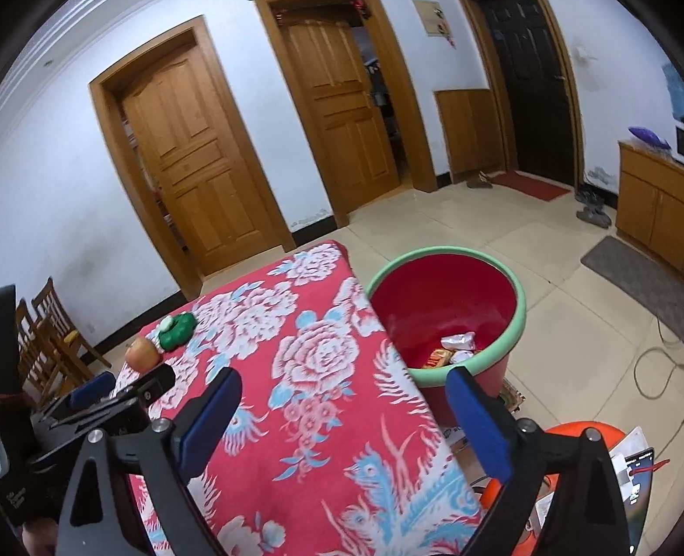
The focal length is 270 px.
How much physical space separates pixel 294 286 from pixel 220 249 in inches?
75.88

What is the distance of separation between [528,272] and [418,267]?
3.159 feet

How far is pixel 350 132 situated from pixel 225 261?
1558mm

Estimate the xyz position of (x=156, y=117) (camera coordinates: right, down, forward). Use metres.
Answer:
(-1.460, -1.303, 1.463)

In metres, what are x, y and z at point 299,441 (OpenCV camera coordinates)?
(-0.042, 0.158, 0.225)

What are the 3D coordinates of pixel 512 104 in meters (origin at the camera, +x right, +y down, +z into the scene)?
(1.661, -1.740, 1.832)

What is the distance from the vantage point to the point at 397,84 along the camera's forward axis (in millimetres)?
1767

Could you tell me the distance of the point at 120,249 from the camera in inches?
60.58

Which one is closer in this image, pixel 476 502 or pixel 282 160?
pixel 476 502

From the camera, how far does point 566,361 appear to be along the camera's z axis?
2.112 feet

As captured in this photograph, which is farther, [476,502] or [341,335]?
[341,335]

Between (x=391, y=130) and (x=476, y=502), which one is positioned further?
(x=391, y=130)

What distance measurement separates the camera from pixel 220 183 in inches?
73.72

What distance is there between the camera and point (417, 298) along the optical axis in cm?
48.1

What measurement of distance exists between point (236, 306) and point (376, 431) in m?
0.360

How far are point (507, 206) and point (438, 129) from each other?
0.913 meters

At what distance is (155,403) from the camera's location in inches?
12.46

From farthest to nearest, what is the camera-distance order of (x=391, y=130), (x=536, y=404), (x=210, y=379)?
(x=391, y=130)
(x=536, y=404)
(x=210, y=379)

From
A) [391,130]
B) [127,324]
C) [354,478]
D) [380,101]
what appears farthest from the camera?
[391,130]

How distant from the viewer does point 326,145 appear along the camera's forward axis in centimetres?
201.6

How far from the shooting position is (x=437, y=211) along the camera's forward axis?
1871 millimetres

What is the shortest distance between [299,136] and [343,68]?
0.912 metres

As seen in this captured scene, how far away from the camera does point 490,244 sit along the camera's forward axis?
1336 mm
